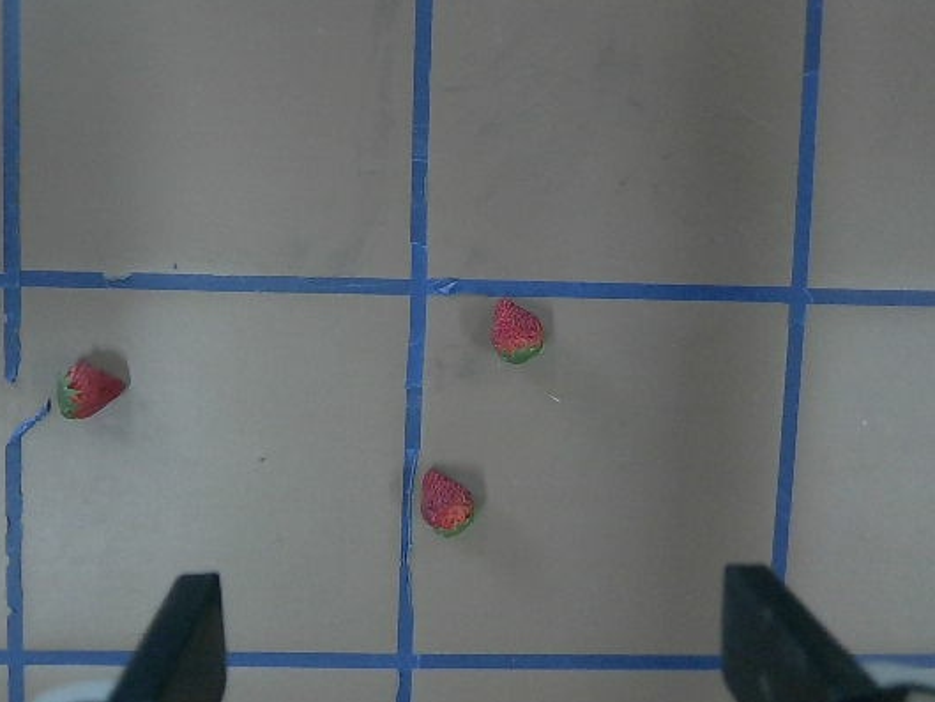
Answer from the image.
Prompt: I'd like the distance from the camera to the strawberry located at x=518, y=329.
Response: It's 48.1 cm away.

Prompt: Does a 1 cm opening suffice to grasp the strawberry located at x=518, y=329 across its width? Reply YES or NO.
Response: NO

